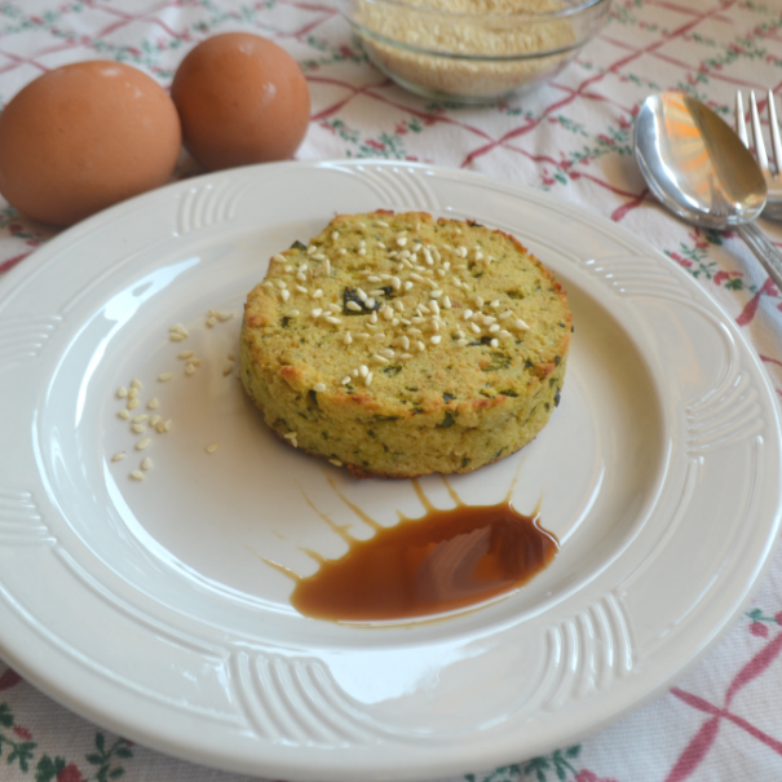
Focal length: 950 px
I want to know how far the fork tine at (x=776, y=137) is from the camera.
A: 1103 mm
B: 496 mm
C: 332 mm
D: 740 mm
C
Which is the far one, the brown egg at (x=83, y=141) or the brown sauce puddle?
A: the brown sauce puddle
B: the brown egg
B
What's the real length of the brown sauce puddle, longest dimension?
A: 61 mm
B: 19 mm
C: 109 mm
D: 34 mm
A
Please tell me the depth of the metal spoon as seen from the camera.
A: 526 mm
B: 316 mm
C: 1456 mm
D: 875 mm
B
